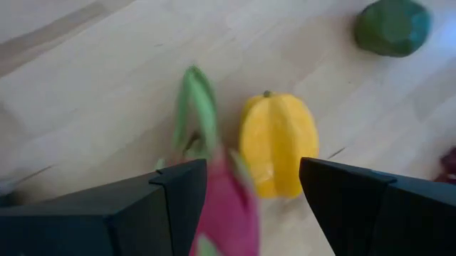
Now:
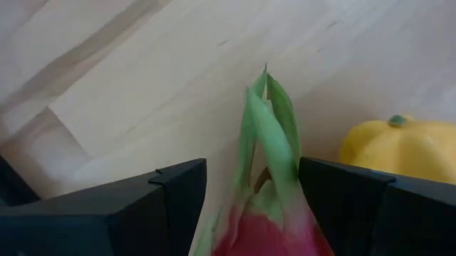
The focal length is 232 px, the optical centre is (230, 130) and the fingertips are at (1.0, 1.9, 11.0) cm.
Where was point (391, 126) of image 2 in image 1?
[264, 97]
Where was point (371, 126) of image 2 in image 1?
[255, 98]
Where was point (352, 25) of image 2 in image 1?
[243, 41]
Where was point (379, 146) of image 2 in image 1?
[258, 108]
